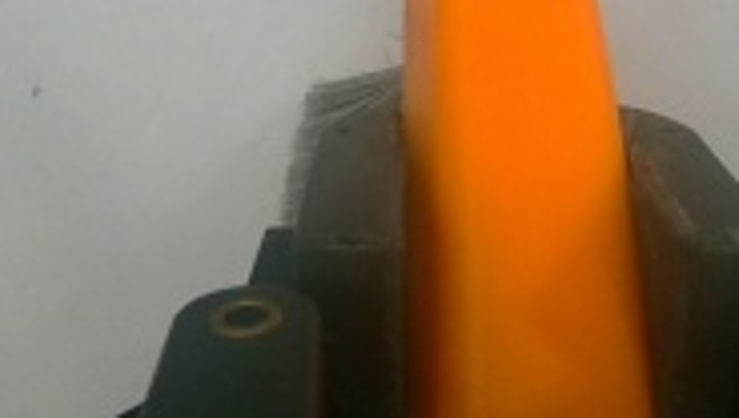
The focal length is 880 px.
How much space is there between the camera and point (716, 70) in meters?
0.16

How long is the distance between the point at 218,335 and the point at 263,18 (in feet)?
0.37

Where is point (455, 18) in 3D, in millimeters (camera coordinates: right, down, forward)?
(8, -18, 80)

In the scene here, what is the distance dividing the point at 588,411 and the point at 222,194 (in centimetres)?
9.7

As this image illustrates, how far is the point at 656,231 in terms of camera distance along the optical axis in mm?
79

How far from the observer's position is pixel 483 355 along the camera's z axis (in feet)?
0.26

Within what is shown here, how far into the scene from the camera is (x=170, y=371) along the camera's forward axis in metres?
0.07

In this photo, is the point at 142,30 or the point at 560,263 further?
the point at 142,30

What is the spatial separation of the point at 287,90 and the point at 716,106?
8.0cm

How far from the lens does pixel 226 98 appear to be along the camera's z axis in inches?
6.62

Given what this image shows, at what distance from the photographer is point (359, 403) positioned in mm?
78

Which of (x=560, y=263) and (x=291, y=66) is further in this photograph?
(x=291, y=66)

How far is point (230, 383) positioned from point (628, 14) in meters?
0.13

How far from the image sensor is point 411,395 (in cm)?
8.2

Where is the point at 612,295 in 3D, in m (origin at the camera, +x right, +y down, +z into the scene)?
(0.023, 0.008, 0.082)

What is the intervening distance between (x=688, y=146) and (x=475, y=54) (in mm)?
28

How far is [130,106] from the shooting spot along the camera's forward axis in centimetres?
17.0

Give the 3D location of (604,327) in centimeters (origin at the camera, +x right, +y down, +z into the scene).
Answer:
(2.2, 1.1, 8.1)

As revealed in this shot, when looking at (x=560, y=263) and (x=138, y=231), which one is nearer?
(x=560, y=263)

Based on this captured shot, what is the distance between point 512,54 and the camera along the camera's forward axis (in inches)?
3.17

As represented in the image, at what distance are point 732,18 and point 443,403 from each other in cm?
11.7
